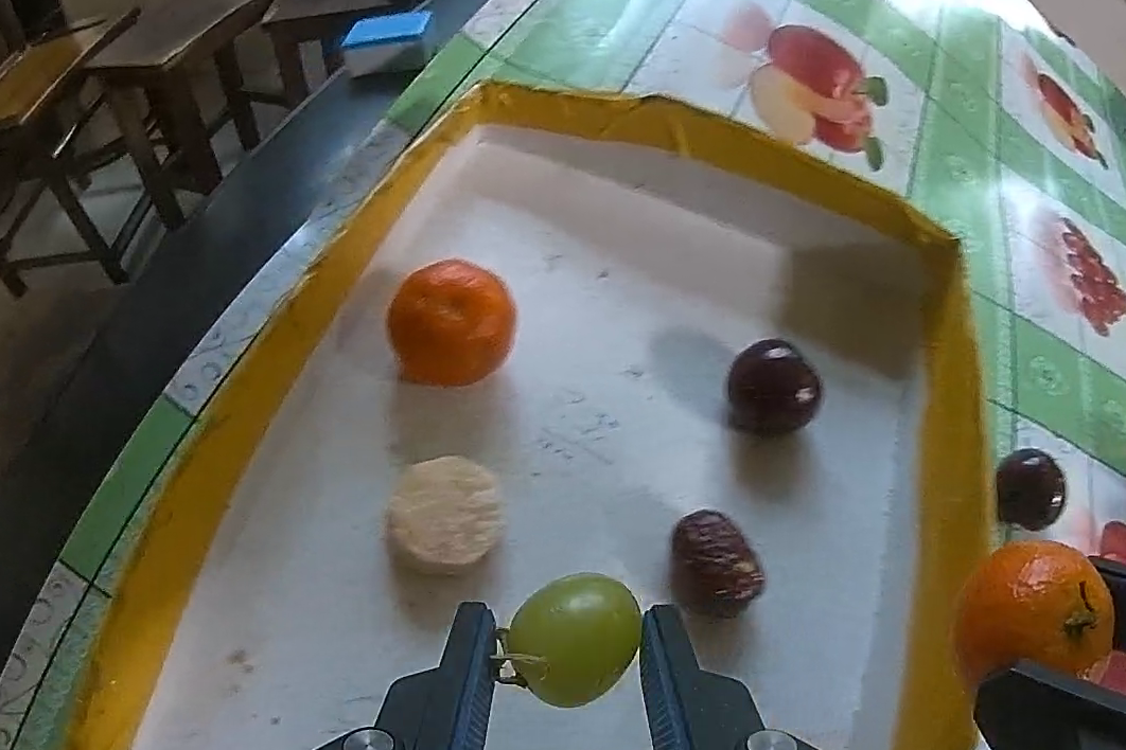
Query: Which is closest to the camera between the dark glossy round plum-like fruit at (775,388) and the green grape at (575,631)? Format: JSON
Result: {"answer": "green grape"}
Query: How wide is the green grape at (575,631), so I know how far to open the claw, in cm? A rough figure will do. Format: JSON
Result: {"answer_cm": 3}
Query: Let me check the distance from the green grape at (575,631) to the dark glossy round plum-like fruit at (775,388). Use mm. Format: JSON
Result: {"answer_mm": 105}
